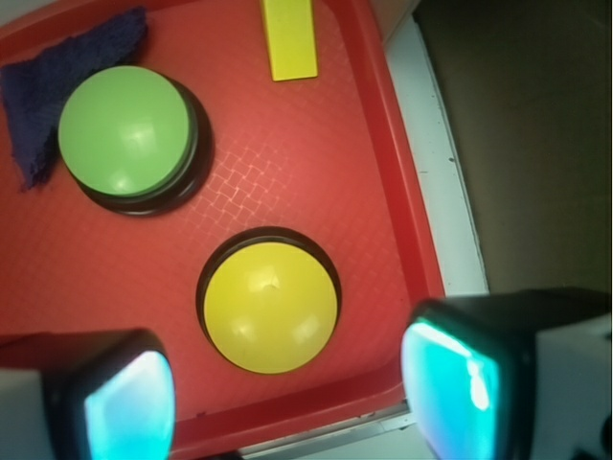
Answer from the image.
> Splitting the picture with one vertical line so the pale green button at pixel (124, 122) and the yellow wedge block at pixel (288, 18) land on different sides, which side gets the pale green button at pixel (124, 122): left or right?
left
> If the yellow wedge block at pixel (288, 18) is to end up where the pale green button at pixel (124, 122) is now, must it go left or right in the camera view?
left
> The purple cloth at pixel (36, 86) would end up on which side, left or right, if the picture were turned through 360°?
left
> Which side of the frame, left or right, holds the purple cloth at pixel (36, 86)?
left
